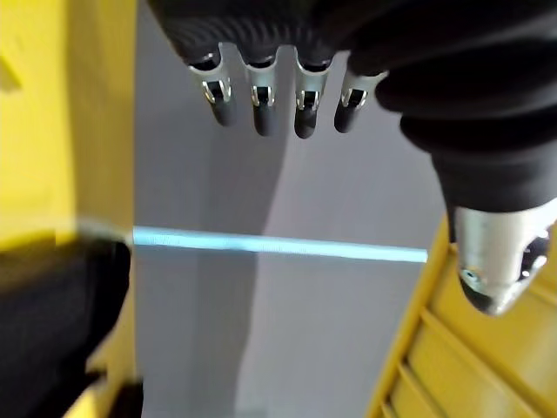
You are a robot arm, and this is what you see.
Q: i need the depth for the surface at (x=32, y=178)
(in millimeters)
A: 191
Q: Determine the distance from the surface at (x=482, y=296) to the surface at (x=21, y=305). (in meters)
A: 0.264
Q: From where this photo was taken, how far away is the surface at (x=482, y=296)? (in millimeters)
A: 64
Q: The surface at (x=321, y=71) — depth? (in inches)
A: 5.2
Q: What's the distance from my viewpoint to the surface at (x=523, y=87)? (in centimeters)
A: 4.0
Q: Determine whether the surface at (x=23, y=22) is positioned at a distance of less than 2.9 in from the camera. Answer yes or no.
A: No
